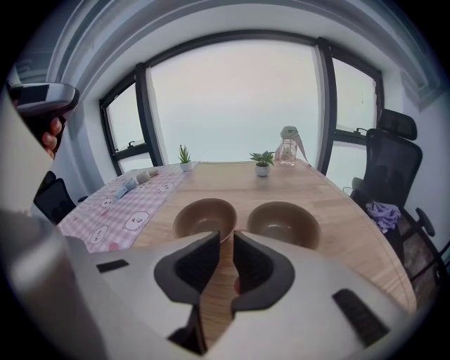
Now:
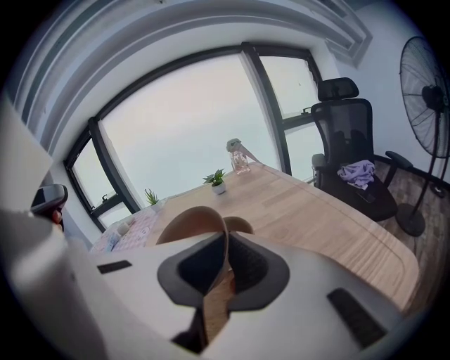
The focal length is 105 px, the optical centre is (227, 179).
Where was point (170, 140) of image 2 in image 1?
[217, 107]
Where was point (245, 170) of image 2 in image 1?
[290, 163]
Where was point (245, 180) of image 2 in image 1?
[289, 172]
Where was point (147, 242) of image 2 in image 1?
[168, 199]
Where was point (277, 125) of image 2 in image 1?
[329, 132]
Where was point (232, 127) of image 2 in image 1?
[284, 116]
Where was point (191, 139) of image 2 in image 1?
[239, 113]
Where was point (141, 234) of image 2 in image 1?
[163, 188]
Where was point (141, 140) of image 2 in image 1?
[187, 98]
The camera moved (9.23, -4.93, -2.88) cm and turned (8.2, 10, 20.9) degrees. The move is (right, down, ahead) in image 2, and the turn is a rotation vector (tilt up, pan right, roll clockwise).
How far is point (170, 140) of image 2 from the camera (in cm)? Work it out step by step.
Same point in image 1: (217, 107)
Lens distortion: too large to triangulate
Estimated depth ≈ 83.9 cm
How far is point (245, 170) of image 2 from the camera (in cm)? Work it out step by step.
Same point in image 1: (290, 163)
Lens distortion: too large to triangulate
Estimated depth ≈ 55.9 cm
